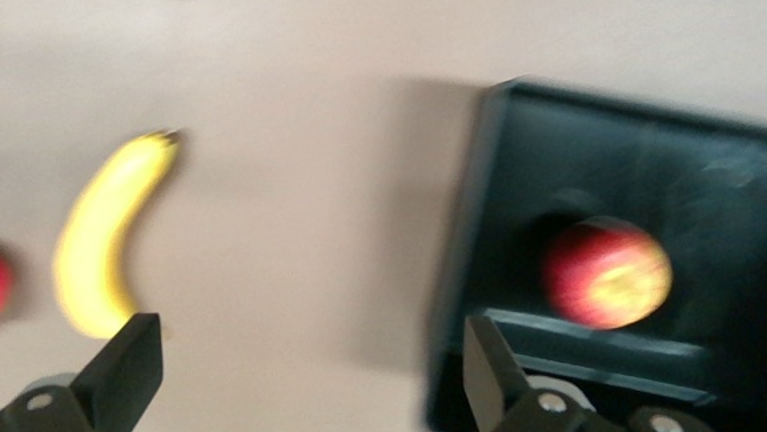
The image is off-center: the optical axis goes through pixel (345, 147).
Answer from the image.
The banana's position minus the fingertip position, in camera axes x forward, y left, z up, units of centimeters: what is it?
(24.9, 19.2, -5.9)
